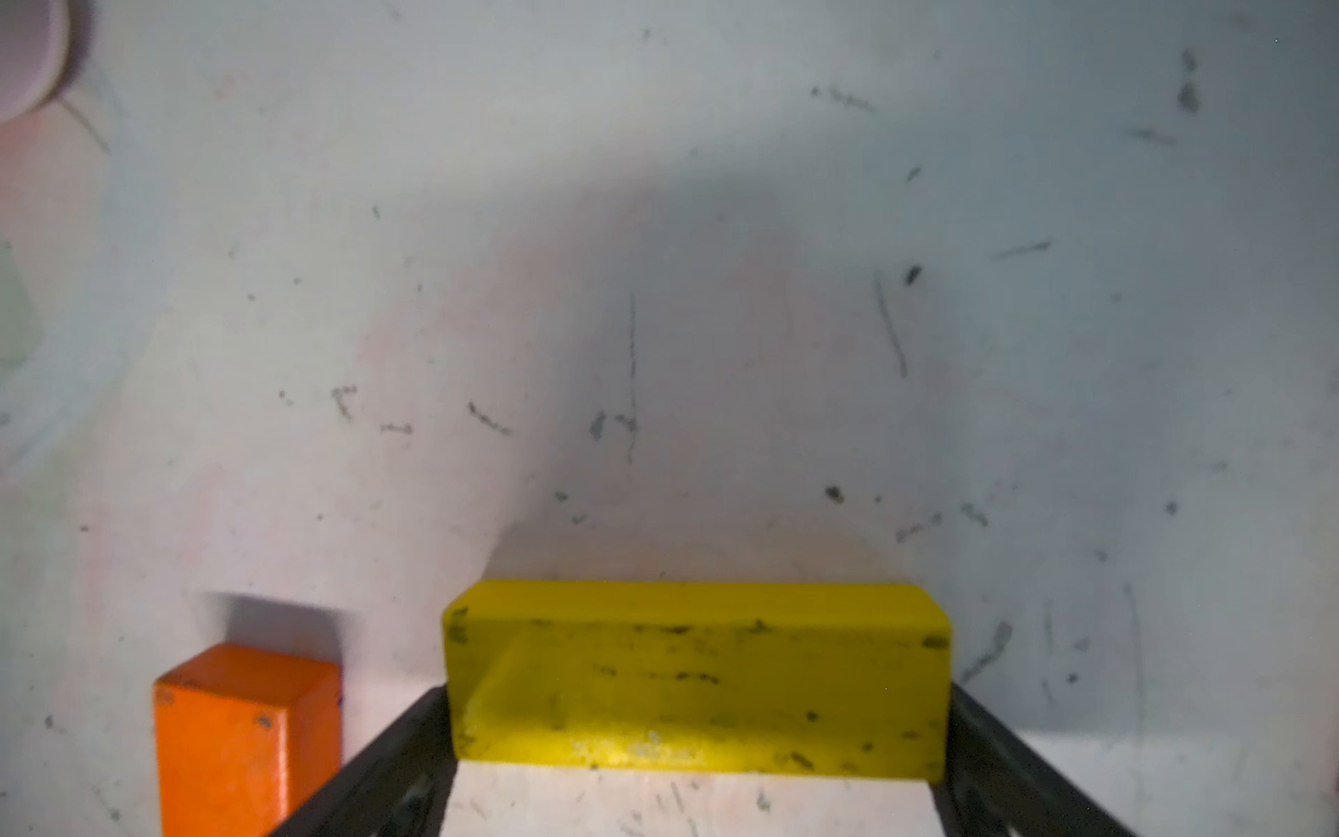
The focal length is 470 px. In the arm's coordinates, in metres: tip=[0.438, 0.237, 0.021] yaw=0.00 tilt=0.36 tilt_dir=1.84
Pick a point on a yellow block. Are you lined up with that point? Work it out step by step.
Yellow block: at (695, 681)
Going straight down, the gripper lands at: (679, 702)
Error right in the image ≈ 0.005 m
Error up in the image ≈ 0.013 m
Image right, in the arm's axes = (cos(yaw), sin(yaw)) = (cos(0.00), sin(0.00)) = (1.000, 0.000)
Image up, in the arm's axes = (-sin(yaw), cos(yaw)) = (0.000, 1.000)
Move = error right × image right + error up × image up = 0.005 × (1.000, 0.000) + 0.013 × (0.000, 1.000) = (0.005, 0.013) m
Goal = tip + move = (0.438, 0.237) + (0.005, 0.013) = (0.443, 0.250) m
Distance to move = √(0.005² + 0.013²) = 0.014 m
Lined up (within 0.02 m)? 0.014 < 0.02, so yes
